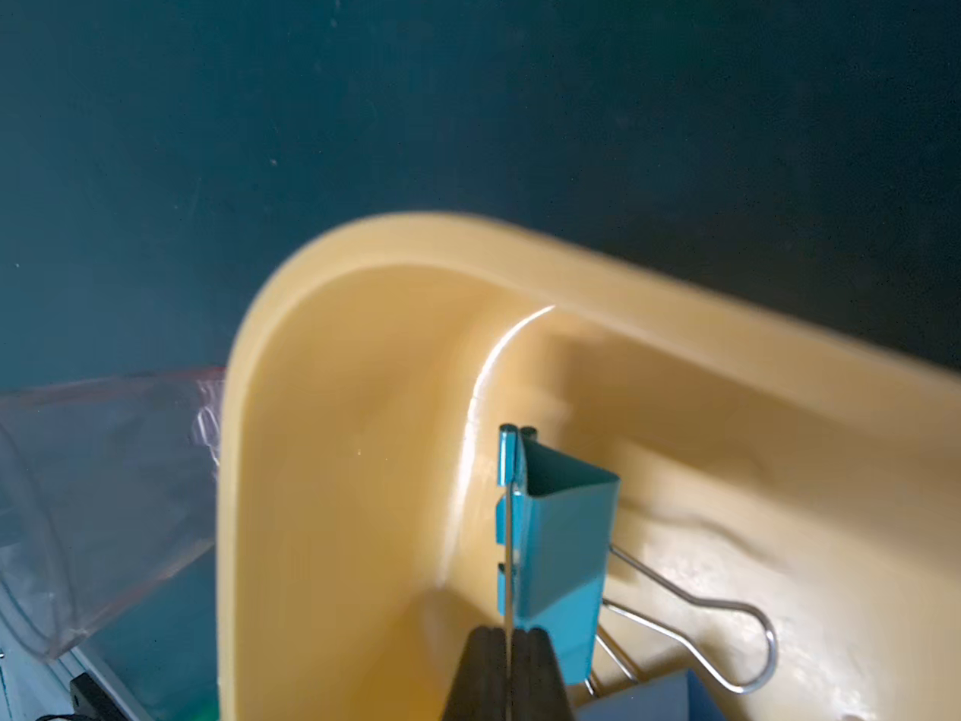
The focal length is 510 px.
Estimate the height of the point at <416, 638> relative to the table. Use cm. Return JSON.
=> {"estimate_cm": 1.6}
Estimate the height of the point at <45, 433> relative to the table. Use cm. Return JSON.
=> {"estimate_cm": 6.6}
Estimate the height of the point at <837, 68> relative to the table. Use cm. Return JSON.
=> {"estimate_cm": 0.0}
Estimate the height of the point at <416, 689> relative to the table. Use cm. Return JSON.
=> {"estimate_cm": 1.9}
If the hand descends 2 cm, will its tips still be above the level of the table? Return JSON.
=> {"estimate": true}
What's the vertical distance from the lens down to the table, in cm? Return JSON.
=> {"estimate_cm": 11.7}
